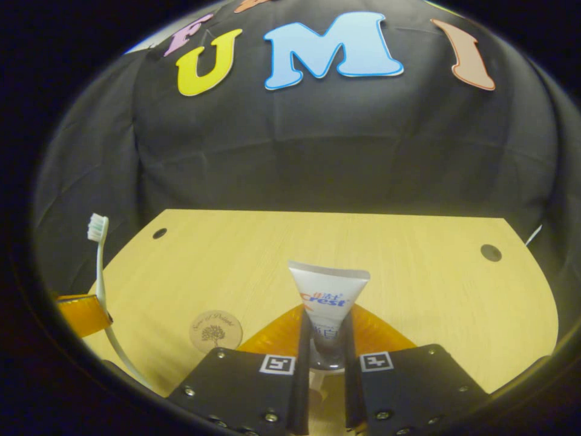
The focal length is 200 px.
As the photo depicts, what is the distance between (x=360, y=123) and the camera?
39.8 centimetres

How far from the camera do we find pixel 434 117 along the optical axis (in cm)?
31.0

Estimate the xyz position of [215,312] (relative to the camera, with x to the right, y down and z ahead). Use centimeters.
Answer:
(-12.5, 16.3, 25.7)

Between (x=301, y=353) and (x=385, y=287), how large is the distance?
0.22 m

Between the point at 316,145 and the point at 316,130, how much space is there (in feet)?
0.15

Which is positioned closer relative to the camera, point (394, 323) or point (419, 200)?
point (394, 323)

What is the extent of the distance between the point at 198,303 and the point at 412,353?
0.33m

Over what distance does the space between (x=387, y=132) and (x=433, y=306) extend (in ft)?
1.41

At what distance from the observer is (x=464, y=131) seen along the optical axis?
0.29m

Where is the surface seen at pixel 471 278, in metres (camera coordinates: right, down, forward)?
(0.292, 0.115, 0.200)

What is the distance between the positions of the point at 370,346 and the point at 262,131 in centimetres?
56.6

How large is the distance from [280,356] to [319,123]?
50.7 cm

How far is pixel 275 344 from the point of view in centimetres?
8.5

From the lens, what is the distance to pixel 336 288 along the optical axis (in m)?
0.10

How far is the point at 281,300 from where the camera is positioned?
0.27 meters

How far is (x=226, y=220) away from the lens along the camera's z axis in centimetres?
49.4

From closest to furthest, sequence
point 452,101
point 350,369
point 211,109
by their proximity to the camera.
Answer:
point 350,369 → point 452,101 → point 211,109

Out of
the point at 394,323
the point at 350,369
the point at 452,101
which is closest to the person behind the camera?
the point at 350,369

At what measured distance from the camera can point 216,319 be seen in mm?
244

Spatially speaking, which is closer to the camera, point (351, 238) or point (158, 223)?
point (351, 238)

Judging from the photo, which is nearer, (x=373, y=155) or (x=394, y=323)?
(x=394, y=323)

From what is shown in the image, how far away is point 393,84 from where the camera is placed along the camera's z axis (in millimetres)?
305

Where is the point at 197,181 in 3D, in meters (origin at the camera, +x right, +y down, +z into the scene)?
(-0.361, -0.157, 0.671)
